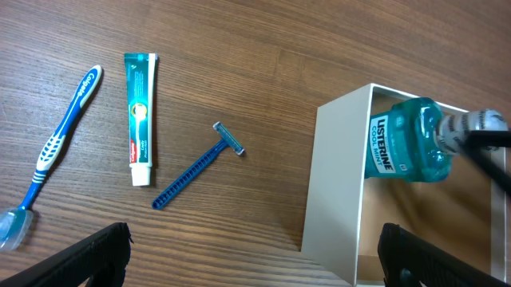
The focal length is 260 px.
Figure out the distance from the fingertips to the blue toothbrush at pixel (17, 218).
25.2 cm

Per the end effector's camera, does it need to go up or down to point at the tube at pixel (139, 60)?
up

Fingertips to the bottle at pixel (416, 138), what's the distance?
18.8 cm

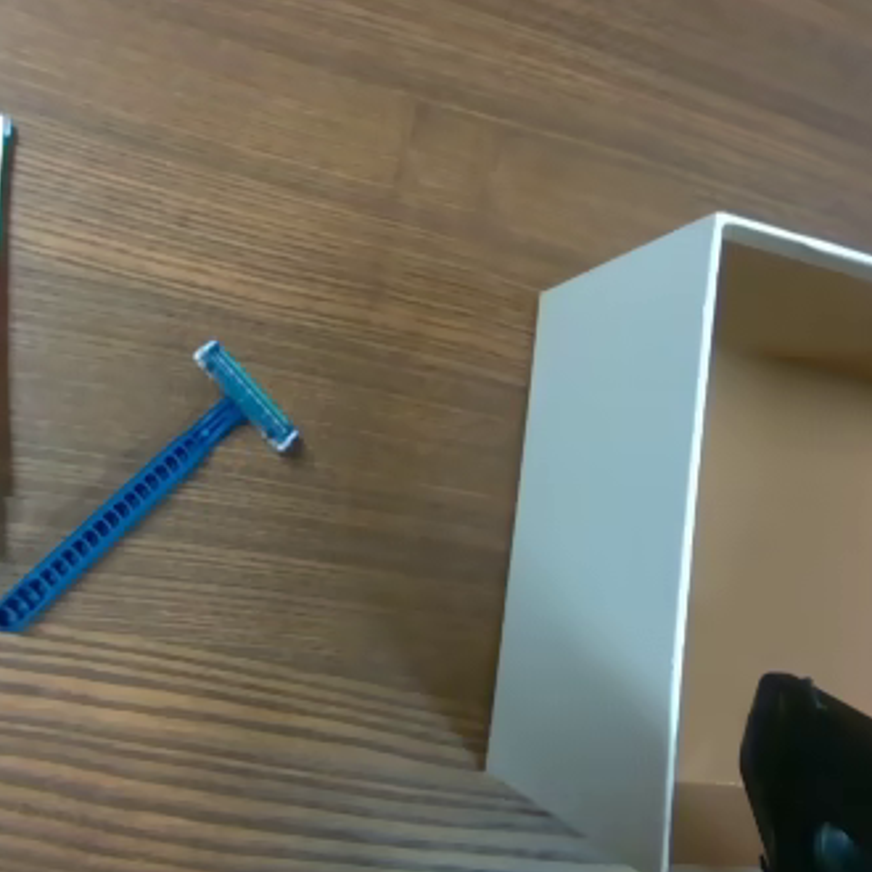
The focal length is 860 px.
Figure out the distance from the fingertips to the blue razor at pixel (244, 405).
20.0 cm

